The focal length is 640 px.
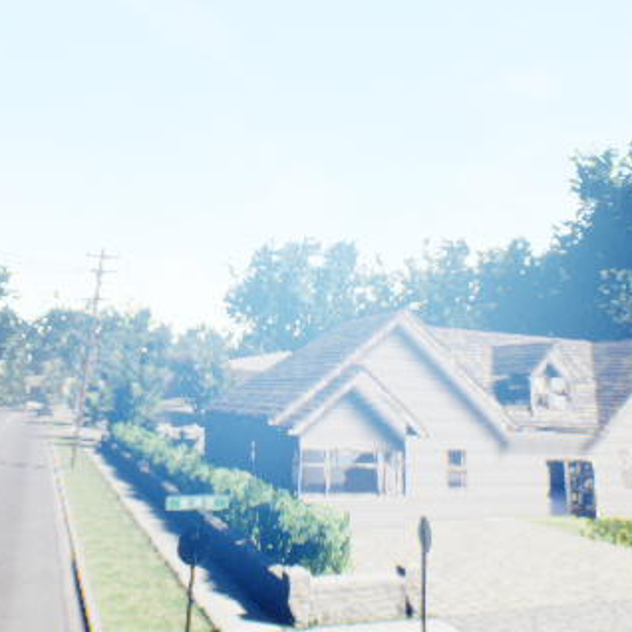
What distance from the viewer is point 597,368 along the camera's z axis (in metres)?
33.6

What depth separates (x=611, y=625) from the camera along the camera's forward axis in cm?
1410

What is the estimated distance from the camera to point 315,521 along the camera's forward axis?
14274mm

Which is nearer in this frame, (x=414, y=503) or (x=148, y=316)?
(x=414, y=503)

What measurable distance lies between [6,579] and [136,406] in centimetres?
3525

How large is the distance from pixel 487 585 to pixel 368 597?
460 cm

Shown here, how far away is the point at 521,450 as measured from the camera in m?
27.8

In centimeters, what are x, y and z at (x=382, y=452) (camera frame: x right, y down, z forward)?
(236, 462, 2401)

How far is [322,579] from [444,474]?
45.1 feet

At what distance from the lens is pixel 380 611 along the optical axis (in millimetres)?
13746

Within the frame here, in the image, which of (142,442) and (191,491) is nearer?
(191,491)

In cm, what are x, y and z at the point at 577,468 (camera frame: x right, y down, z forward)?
(1088, 603, 2825)

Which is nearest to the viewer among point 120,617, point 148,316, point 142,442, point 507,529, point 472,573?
point 120,617

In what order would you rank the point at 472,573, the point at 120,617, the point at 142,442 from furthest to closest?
the point at 142,442 → the point at 472,573 → the point at 120,617

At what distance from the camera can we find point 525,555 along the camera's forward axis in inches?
803

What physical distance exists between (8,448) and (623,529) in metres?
38.7

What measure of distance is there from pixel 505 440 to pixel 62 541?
1709cm

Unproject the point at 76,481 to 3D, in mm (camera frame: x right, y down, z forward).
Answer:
(-10846, 7178, 30435)

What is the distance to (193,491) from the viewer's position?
23304 millimetres

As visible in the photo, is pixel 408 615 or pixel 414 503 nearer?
pixel 408 615

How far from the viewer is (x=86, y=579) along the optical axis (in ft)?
50.2

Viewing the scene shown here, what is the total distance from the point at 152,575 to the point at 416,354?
13751 mm

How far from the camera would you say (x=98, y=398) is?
76.0m
